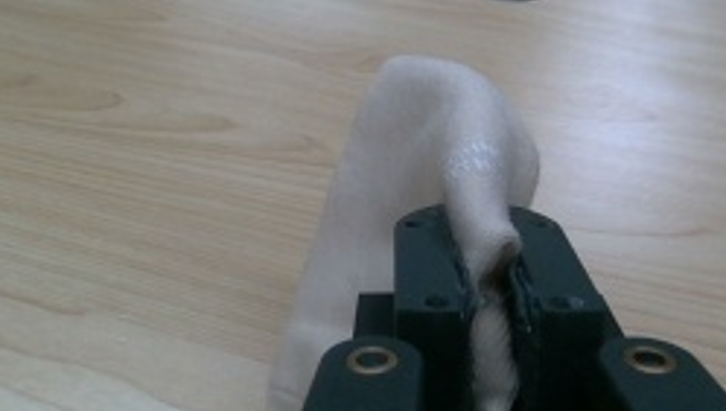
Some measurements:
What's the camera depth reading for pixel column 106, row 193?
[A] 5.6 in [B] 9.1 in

B

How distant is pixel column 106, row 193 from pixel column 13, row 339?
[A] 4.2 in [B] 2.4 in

B

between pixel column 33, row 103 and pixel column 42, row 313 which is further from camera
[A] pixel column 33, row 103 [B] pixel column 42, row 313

A

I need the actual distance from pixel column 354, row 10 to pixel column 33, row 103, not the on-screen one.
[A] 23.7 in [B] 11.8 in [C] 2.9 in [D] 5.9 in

D

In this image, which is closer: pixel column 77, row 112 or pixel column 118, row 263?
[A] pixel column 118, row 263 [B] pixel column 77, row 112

A

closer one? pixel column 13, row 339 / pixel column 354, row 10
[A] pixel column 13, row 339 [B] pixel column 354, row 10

A

